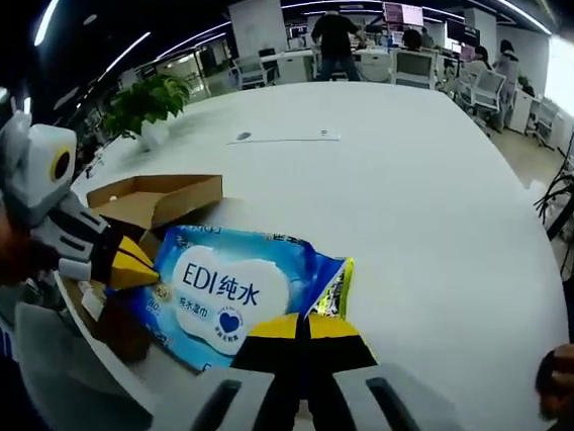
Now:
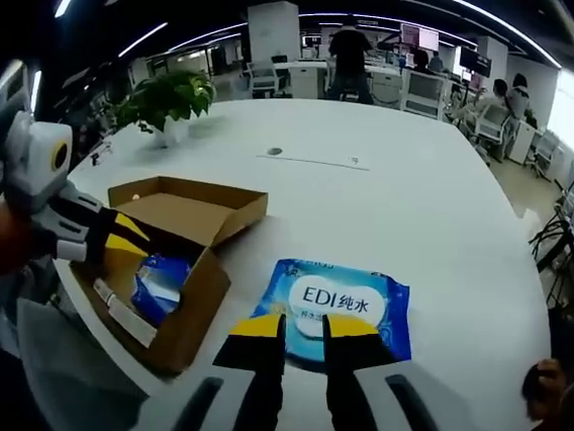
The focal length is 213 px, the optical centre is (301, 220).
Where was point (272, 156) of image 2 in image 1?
[241, 141]
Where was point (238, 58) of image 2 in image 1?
[227, 56]
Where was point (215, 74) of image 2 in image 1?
[206, 75]
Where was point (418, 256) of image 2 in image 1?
[394, 226]
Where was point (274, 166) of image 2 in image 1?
[243, 150]
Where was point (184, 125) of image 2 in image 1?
[163, 127]
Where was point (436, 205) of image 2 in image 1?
[418, 169]
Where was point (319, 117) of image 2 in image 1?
[296, 99]
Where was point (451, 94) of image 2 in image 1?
[444, 70]
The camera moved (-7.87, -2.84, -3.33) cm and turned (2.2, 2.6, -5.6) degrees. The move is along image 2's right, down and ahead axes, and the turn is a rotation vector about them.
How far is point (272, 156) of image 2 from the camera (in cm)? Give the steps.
Same point in image 1: (241, 141)
Lens distortion: too large to triangulate
Depth ≈ 53.9 cm
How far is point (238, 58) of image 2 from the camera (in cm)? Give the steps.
Same point in image 1: (227, 56)
Lens distortion: too large to triangulate
Depth ≈ 427.1 cm
